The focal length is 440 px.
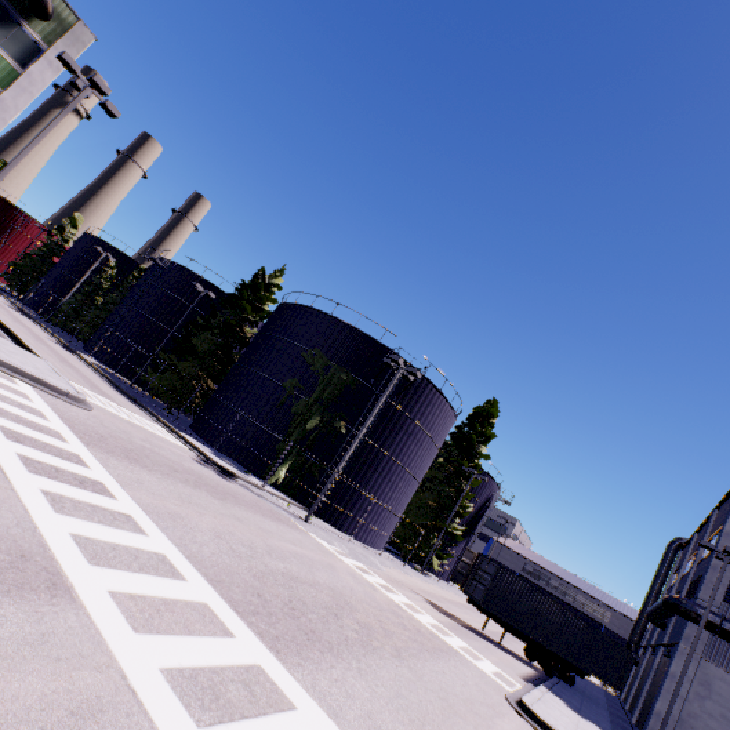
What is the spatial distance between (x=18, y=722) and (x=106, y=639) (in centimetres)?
152

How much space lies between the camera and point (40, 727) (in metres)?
3.21

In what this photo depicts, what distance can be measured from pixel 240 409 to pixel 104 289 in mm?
35890

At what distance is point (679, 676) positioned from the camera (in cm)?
2030

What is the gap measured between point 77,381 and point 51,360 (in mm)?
2707

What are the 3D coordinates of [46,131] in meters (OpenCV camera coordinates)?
(-11.78, -8.57, 16.41)

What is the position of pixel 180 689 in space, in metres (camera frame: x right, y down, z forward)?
(-1.97, 3.46, 4.58)

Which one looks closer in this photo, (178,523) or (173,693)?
(173,693)

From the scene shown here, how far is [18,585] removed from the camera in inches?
180

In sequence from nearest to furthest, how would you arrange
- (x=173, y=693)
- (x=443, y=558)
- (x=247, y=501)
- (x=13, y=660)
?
(x=13, y=660)
(x=173, y=693)
(x=247, y=501)
(x=443, y=558)

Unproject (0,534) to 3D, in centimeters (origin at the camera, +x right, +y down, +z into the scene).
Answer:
(-443, 207, 525)

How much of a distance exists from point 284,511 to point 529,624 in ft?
49.5

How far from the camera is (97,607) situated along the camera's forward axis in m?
5.04

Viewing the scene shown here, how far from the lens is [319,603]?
10759mm

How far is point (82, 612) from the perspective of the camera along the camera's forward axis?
4803 millimetres

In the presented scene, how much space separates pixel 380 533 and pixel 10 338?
25348mm

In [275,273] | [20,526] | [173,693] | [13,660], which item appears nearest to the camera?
[13,660]

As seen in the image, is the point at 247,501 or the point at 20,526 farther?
the point at 247,501

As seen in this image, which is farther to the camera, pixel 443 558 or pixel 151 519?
pixel 443 558

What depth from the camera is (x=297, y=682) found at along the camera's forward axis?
6284 millimetres

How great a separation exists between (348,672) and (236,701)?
346cm

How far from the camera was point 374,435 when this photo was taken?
99.2 ft

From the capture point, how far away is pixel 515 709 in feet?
41.4
